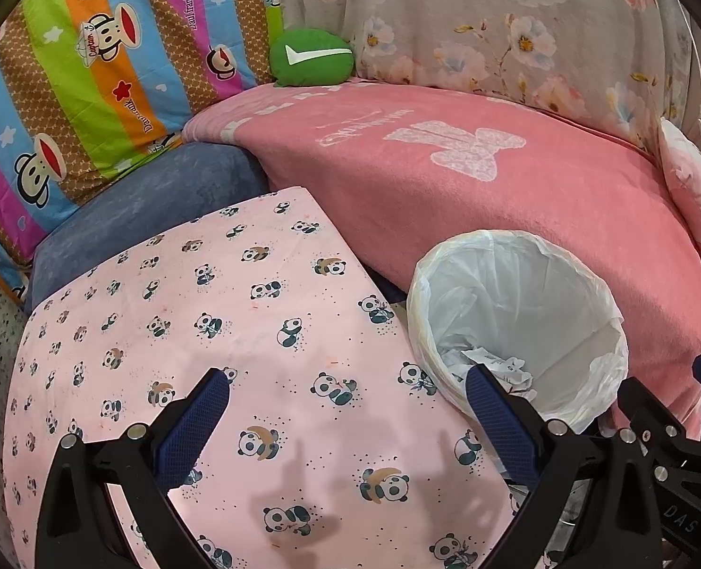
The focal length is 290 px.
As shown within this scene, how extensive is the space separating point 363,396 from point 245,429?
0.329 ft

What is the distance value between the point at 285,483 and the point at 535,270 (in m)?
0.364

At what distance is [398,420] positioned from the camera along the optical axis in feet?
0.659

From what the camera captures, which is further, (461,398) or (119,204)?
(119,204)

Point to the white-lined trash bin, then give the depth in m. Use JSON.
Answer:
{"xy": [520, 277], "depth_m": 0.344}

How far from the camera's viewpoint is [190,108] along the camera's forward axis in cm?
77.2

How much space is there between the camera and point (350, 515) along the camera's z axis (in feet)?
0.507

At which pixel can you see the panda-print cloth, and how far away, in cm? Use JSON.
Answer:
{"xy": [208, 325], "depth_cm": 27.6}

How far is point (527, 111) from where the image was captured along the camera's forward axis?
0.626 metres

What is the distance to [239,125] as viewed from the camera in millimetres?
653

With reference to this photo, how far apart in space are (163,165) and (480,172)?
33.78 inches

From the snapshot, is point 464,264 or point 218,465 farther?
point 464,264

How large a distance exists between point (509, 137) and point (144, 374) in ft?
2.330

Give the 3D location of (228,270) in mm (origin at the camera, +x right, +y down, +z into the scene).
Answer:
(-148, -17, 330)

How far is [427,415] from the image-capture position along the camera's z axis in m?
0.201

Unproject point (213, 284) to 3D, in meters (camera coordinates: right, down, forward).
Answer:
(-0.161, 0.000, 0.316)

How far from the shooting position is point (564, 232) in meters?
0.284

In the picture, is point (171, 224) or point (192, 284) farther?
point (171, 224)

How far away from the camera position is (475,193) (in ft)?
1.131
